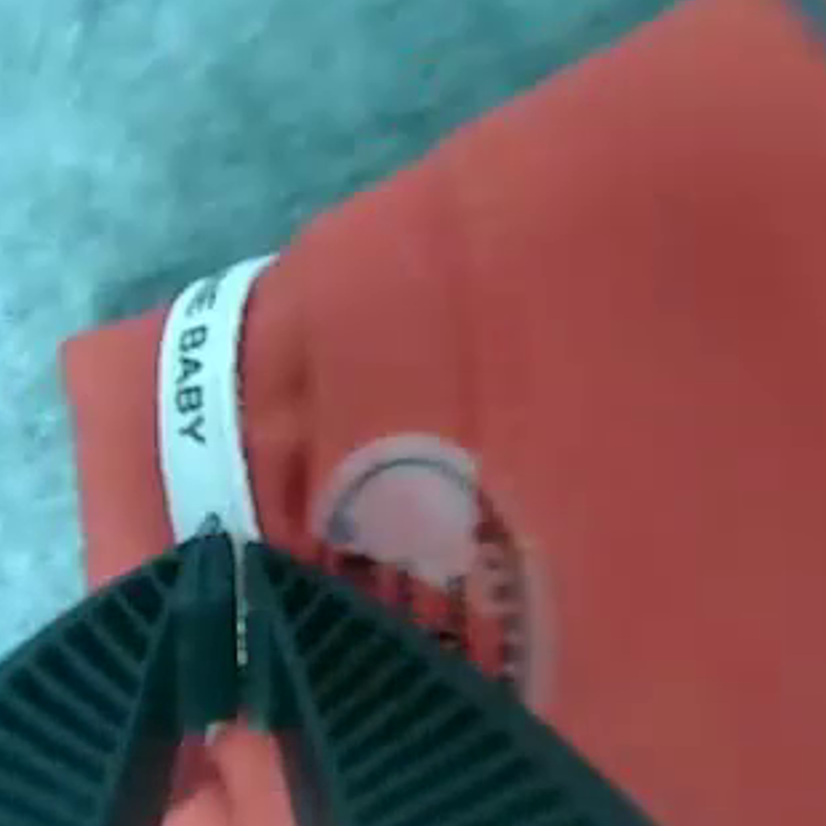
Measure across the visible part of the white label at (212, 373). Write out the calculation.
Physical size ≈ 2.7 cm
Edge pixels: (202, 527), (219, 272)
Size in pixels = √((219 − 202)² + (527 − 272)²) = 256 px
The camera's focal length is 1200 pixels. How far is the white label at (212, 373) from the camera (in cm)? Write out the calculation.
Depth = focal length × physical size ÷ size in pixels = 1200 × 2.7 ÷ 256 = 12.7 cm
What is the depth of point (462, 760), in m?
0.09
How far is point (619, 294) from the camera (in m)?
0.12
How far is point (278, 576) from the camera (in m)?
0.12
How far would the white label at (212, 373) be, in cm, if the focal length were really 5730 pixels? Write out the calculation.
Depth = focal length × physical size ÷ size in pixels = 5730 × 2.7 ÷ 256 = 60.4 cm
